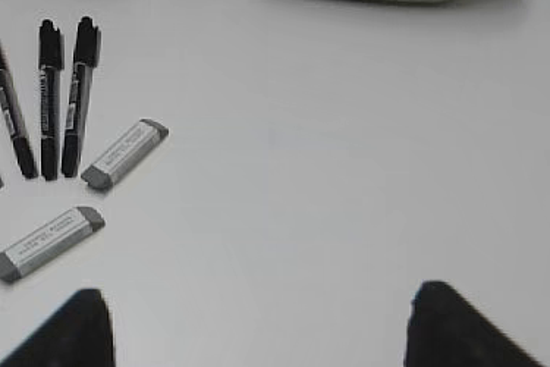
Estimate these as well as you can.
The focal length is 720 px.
The pens at pixel <49, 97> — how far ahead of the fingertips along the approach axis in centimeters? Format: JSON
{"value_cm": 33.2}
Do I correct left or right to get aligned with the pens at pixel <49, 97>? Format: JSON
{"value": "left"}
